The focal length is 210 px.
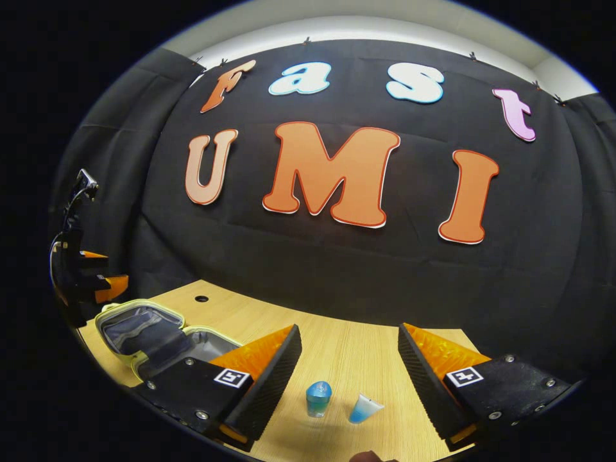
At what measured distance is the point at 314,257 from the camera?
0.621 meters

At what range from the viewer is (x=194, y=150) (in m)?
0.719

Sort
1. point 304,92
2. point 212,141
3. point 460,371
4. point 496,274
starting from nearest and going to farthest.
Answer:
point 460,371 → point 496,274 → point 304,92 → point 212,141

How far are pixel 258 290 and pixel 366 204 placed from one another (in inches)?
20.19

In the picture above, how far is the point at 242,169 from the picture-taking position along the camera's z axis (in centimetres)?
64.3

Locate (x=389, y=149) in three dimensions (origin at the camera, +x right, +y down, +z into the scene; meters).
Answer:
(0.215, -0.258, 0.498)

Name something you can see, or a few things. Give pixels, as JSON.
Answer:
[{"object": "open suitcase", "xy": [133, 320]}]

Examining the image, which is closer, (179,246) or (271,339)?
(271,339)

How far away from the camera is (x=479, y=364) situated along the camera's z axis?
50mm

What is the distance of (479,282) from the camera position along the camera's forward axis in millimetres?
470

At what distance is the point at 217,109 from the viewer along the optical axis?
69.5cm

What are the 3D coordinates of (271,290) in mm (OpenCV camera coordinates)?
(-136, 236, 706)

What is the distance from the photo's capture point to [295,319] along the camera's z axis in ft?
2.120

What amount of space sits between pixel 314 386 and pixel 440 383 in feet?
0.892

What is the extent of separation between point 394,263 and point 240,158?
0.623 meters

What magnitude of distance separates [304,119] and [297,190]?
0.267 m

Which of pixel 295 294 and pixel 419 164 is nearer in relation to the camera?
pixel 419 164

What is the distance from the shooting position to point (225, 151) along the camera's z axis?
2.145 ft
